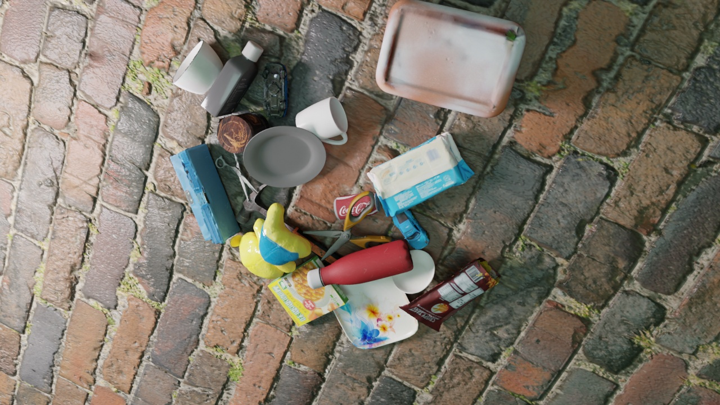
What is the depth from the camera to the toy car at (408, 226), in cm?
116.0
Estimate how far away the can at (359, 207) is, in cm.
116.0
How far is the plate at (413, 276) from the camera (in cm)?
116.8
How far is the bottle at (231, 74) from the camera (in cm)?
112.6
